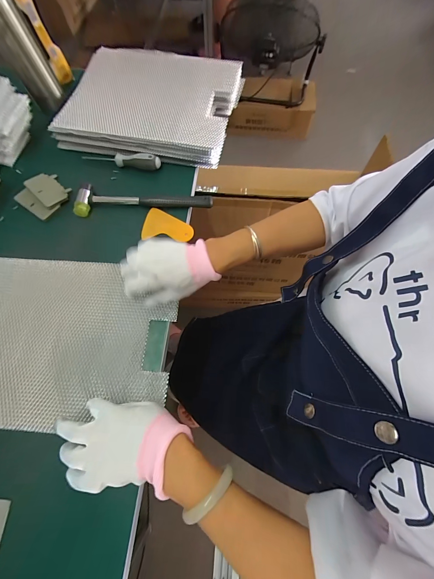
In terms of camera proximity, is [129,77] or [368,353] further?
[129,77]

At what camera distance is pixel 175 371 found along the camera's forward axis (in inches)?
22.61

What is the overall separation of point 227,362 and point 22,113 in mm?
633

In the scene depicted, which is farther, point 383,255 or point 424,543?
point 383,255

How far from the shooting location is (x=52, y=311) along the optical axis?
39.4cm

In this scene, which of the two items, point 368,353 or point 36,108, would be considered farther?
point 36,108

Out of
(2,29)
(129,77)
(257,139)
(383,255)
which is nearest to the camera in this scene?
(383,255)

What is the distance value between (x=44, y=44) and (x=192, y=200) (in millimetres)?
468

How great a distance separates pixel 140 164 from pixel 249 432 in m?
0.549

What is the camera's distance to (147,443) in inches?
10.53

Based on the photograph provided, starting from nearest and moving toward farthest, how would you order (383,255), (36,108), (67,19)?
(383,255) < (36,108) < (67,19)

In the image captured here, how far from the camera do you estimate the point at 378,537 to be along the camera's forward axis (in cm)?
21.9

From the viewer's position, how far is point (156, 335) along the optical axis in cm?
37.8

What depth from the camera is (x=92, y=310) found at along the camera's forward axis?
39.1 cm

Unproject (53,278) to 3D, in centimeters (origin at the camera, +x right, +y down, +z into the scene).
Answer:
(-27.0, -1.8, 40.8)

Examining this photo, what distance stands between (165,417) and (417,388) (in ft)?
0.804

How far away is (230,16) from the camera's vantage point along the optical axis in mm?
1033

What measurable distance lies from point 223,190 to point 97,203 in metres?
0.340

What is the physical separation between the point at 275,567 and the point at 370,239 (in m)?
0.315

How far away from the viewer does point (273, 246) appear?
1.137ft

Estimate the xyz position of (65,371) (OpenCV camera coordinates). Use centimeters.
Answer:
(-22.2, 12.0, 36.4)

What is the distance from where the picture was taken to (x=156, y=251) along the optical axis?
33.5 cm

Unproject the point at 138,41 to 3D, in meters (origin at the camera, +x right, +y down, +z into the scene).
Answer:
(-0.651, -2.062, 2.058)
